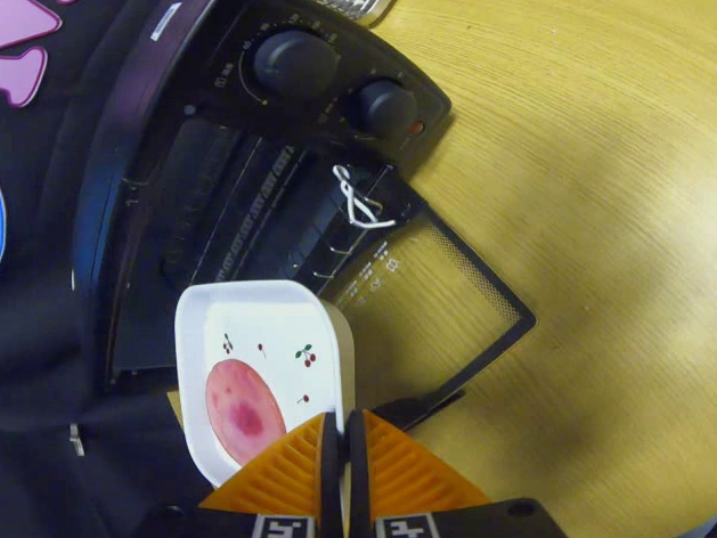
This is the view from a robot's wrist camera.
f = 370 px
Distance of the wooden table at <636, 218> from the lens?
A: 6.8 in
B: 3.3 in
A
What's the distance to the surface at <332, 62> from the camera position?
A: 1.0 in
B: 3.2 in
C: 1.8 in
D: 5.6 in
D
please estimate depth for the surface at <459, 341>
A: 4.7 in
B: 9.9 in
B
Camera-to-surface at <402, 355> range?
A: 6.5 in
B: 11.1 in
B
